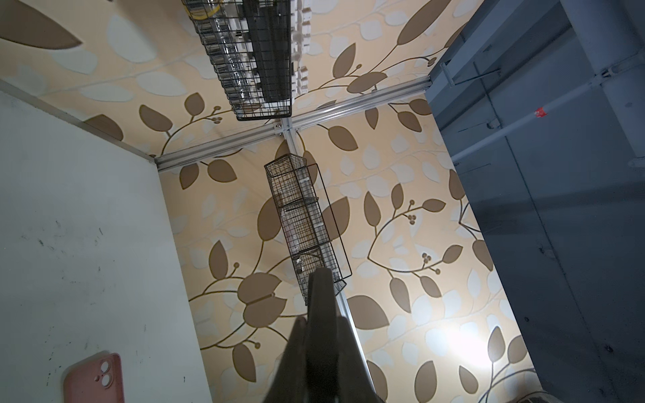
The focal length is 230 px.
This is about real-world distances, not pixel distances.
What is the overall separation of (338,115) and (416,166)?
322mm

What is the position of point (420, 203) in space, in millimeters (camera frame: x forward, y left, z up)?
(773, -339, -6)

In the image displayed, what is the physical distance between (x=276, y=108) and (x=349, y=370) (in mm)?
353

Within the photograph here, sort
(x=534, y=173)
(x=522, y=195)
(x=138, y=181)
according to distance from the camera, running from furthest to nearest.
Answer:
1. (x=522, y=195)
2. (x=534, y=173)
3. (x=138, y=181)

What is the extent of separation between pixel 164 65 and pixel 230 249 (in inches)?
18.83

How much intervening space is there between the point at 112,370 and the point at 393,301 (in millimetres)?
668

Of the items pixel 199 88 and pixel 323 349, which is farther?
pixel 199 88

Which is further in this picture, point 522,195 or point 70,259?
point 522,195

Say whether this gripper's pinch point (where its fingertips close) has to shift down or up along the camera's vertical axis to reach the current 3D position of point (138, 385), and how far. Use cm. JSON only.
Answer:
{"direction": "down", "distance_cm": 25.3}

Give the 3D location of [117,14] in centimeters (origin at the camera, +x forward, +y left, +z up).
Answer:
(32.4, 29.6, 25.3)

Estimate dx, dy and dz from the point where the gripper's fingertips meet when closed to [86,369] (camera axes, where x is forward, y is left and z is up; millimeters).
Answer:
(229, 339, -175)

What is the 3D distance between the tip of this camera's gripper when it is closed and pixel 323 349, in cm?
2.5

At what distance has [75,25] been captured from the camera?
32.0cm

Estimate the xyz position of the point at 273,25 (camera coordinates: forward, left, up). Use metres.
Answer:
(0.229, 0.049, 0.169)

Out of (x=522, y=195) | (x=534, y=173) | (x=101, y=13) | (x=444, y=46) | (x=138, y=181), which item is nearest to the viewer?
(x=101, y=13)

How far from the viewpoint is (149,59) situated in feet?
1.319

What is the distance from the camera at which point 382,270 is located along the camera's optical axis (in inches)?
28.68

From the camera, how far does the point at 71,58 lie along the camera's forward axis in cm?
35.6

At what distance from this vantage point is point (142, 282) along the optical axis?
18.82 inches

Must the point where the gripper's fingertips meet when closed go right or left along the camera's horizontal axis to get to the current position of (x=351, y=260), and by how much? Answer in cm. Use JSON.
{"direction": "right", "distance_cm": 9.6}

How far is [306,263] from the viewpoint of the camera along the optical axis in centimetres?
62.3

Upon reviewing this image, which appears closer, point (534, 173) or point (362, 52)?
point (362, 52)

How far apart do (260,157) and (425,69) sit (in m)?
0.630

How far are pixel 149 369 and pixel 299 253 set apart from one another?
361 mm

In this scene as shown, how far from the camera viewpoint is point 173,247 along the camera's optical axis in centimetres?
62.1

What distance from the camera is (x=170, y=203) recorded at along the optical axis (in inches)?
28.28

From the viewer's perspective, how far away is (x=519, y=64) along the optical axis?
7.746ft
